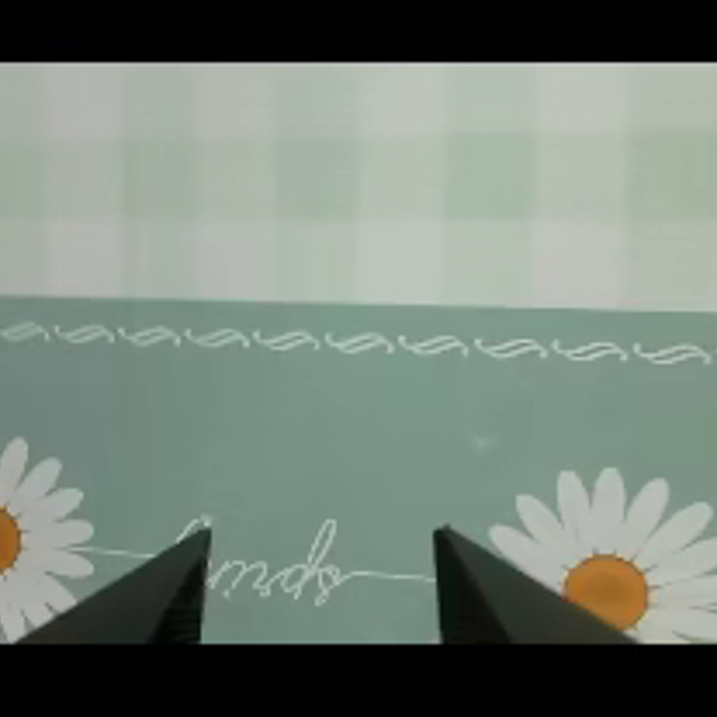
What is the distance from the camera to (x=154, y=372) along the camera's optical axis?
0.399m

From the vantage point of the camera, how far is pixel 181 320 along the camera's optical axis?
0.396 m

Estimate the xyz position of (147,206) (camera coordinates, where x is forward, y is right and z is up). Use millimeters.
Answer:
(397, -106, 76)

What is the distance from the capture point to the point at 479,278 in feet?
1.236

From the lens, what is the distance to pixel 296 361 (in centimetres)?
38.9

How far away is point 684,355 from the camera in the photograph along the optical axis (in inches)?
14.35

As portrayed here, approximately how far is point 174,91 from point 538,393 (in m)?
0.229

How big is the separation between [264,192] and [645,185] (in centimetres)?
17.5

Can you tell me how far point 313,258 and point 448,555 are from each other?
0.755 ft

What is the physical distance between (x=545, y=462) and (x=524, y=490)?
0.053ft

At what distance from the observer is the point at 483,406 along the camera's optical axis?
377 mm

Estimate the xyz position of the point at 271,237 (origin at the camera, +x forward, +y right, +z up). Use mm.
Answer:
(389, -42, 59)

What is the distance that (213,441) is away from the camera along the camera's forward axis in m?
0.395

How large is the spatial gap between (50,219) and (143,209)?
5.1cm

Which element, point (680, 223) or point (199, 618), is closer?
point (199, 618)

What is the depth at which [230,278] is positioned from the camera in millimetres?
393

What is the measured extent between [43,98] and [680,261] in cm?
31.7

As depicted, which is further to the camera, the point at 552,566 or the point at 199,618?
the point at 552,566

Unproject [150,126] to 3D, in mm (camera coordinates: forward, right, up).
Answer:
(396, -103, 115)

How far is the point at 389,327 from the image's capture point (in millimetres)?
383

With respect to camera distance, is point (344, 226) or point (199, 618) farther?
point (344, 226)
